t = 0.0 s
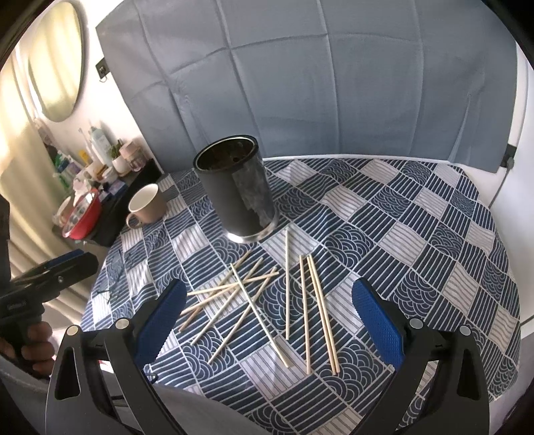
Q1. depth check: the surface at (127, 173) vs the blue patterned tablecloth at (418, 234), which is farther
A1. The surface at (127, 173)

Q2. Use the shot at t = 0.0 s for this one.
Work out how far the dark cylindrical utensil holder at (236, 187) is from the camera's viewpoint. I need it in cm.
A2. 29.9 cm

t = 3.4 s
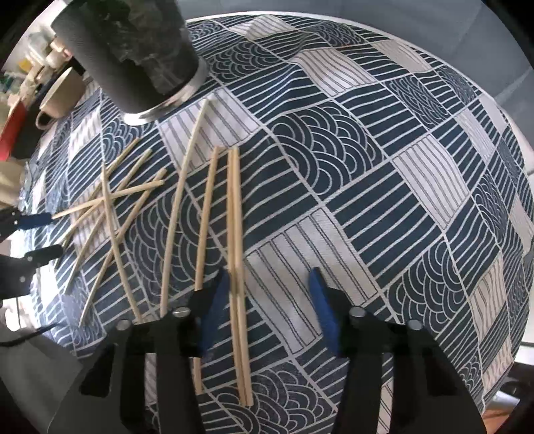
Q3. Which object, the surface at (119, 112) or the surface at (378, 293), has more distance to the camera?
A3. The surface at (119, 112)

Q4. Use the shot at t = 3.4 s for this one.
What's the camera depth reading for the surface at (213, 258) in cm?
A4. 13.5 cm

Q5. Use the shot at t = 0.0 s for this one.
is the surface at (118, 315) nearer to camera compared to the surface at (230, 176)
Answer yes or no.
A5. No

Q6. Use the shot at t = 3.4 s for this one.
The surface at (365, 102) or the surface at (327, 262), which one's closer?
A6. The surface at (327, 262)

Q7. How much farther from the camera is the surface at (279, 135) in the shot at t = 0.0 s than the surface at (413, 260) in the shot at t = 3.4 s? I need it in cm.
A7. 36.7 cm

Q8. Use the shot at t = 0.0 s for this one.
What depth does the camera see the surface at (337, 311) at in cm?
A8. 27.1 cm

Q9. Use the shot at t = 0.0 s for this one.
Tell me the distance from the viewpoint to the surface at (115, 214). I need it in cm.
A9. 49.1 cm

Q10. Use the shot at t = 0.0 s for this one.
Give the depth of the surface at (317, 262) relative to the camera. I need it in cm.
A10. 32.9 cm

